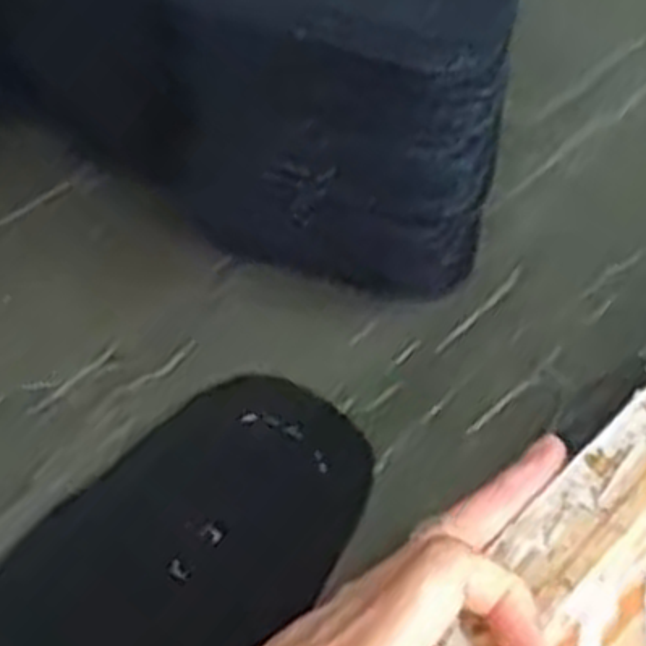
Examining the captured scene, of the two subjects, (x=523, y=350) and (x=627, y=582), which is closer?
(x=627, y=582)

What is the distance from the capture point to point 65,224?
0.541 m

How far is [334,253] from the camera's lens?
507 millimetres

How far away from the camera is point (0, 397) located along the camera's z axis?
50.1 cm

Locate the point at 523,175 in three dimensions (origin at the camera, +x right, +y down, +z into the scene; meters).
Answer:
(0.087, -0.064, 0.539)

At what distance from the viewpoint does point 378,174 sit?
17.81 inches

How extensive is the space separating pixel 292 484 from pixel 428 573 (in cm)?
13.3

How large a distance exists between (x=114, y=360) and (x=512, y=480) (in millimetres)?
189

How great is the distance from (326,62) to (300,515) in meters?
0.168

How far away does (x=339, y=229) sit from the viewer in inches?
19.24

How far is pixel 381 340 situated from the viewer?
19.86 inches

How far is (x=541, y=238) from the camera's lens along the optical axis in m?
0.525

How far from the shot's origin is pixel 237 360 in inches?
19.67

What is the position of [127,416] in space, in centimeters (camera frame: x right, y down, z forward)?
(-7.5, 3.6, 49.2)

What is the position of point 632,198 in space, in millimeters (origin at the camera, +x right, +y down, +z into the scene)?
(133, -54, 534)

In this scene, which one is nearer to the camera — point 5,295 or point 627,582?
point 627,582

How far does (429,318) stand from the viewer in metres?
0.509

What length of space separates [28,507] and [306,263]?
0.144 meters

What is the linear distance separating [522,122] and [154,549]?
0.795ft

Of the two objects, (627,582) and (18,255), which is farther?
(18,255)

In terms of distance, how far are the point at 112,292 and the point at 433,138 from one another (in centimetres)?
16.6
